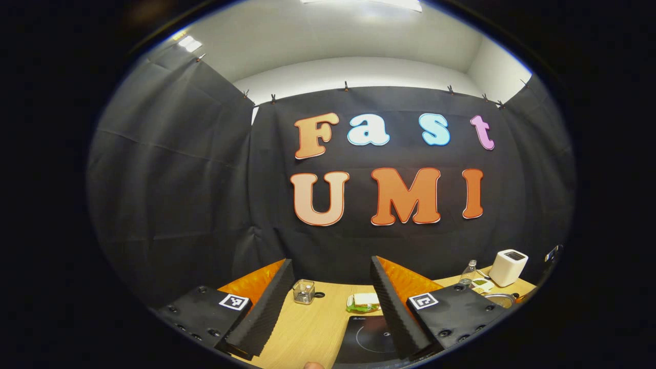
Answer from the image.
Measured from the camera, the spot at [385, 240] is 757 mm away.
The spot at [363, 278] appears at a camera distance of 767 mm.
The depth offset of the spot at [230, 107] relative to the spot at [316, 294] is 155 mm.
From the viewpoint of this photo, the spot at [371, 137] is 834 mm away.
From the lens, the spot at [291, 198] is about 929 mm away.
